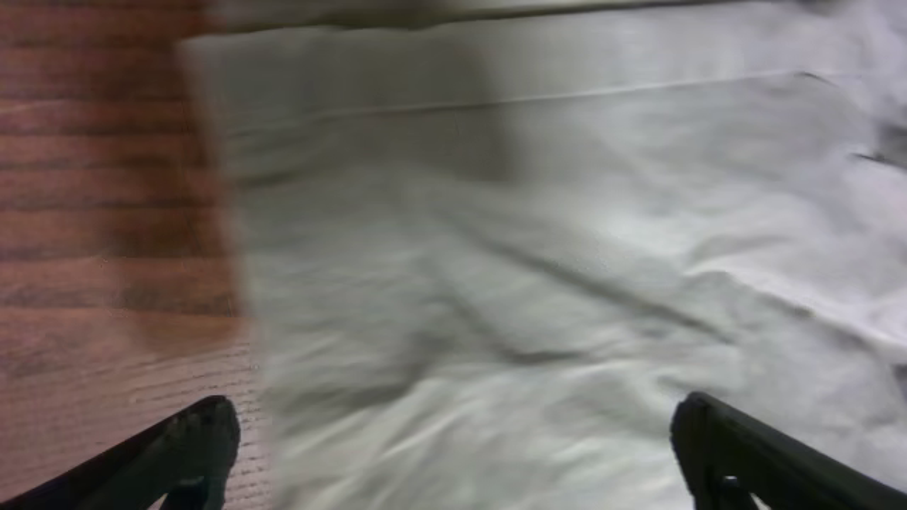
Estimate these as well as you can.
Does reaching the cloth located at [569, 204] mean moving the hand left or right?
[A] right
[B] left
[A] right
Vertically, in the gripper's view, how far is the cloth located at [569, 204] from the jaws' center line?
up 17 millimeters
How far does the hand need to go straight ahead to be even with the cloth located at [569, 204]?
[A] 84 millimeters
[B] 228 millimeters
[C] 138 millimeters
[A] 84 millimeters
